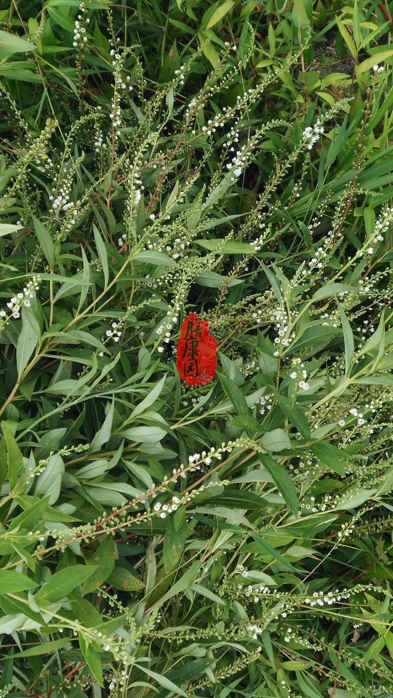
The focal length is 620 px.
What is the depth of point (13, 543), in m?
0.49
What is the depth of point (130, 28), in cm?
90.1
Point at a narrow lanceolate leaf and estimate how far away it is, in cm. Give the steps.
Position in the image: (347, 338)
Edge pixels: (338, 301), (348, 375)
Apparent size = √((348 - 338)² + (375 - 301)²) = 75 px
True size ≈ 7.5 cm
Depth = focal length · true size / apparent size = 620 · 7.5 / 75 = 62.0 cm
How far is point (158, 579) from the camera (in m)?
0.70
